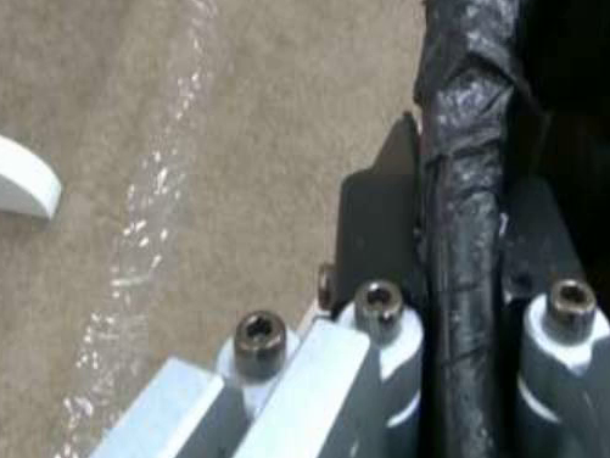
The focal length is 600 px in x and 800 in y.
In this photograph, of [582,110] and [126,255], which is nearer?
[582,110]

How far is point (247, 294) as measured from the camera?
0.522 metres

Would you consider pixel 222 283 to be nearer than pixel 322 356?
No

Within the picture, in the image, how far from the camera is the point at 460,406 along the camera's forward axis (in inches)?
3.37

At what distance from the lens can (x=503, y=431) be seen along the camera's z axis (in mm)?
86

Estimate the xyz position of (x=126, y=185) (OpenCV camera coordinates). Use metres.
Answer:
(-0.153, -0.030, 0.542)

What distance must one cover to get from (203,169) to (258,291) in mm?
103

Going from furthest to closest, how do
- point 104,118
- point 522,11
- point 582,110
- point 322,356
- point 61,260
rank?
point 104,118 → point 61,260 → point 582,110 → point 522,11 → point 322,356

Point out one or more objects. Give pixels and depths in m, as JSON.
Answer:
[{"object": "carpet", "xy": [163, 127], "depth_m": 0.570}]

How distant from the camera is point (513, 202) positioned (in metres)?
0.105

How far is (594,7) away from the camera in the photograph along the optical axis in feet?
0.460

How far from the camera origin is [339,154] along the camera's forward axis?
59.0cm

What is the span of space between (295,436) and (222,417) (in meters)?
0.014

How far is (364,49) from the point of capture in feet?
2.117

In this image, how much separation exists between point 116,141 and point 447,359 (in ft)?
1.672

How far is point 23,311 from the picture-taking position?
489 mm

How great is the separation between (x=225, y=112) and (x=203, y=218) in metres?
0.090

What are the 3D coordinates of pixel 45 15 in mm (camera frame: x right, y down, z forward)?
(-245, -155, 594)
